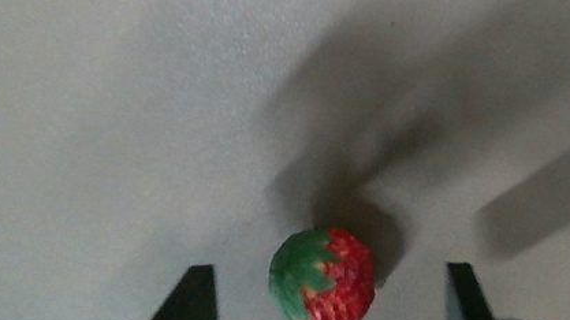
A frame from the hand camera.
(1) Where does the strawberry sit laterally compared with the fingertips, in mm?
Solution: left by 2 mm
(2) Could you estimate how far the strawberry is from the camera?
A. 150 mm
B. 55 mm
C. 249 mm
D. 91 mm
Solution: A
